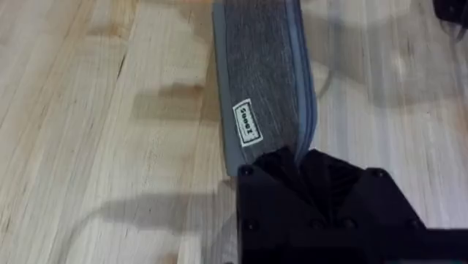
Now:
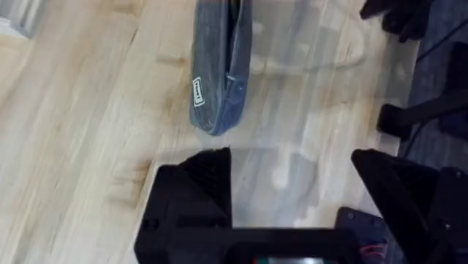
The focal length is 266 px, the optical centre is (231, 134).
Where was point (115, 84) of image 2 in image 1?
[100, 138]
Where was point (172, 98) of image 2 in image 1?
[194, 144]
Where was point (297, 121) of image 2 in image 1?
[379, 147]
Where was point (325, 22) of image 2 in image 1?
[369, 18]
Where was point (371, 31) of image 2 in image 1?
[426, 22]
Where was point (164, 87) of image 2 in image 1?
[178, 130]
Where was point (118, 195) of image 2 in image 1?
out of view
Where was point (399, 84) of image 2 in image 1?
out of view
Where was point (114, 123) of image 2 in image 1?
[105, 200]
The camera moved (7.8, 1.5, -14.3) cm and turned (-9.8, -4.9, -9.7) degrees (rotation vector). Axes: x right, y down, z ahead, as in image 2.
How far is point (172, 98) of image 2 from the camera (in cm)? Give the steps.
Match in image 1: (194, 144)
Lens distortion: small
Corrected for the turn = (194, 144) rotated by (9.8, 4.9, 9.7) degrees = (219, 94)
Parallax in x = 219 - 172 = 47 px
Pixels from centre = 219 - 231 = -12 px
Depth = (focal length * move right - pixels from centre * move ahead) / parallax = (266 * 7.8 - (-12) * (-14.3)) / 47 = (2074.8 - 171.6) / 47 = 1903.2 / 47 = 40.5 cm
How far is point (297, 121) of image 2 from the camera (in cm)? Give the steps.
Match in image 1: (379, 147)
Lens distortion: small
Corrected for the turn = (379, 147) rotated by (9.8, 4.9, 9.7) degrees = (409, 129)
Parallax in x = 409 - 297 = 112 px
Pixels from centre = 409 - 231 = 178 px
Depth = (focal length * move right - pixels from centre * move ahead) / parallax = (266 * 7.8 - 178 * (-14.3)) / 112 = (2074.8 - (-2545.4)) / 112 = 4620.2 / 112 = 41.3 cm
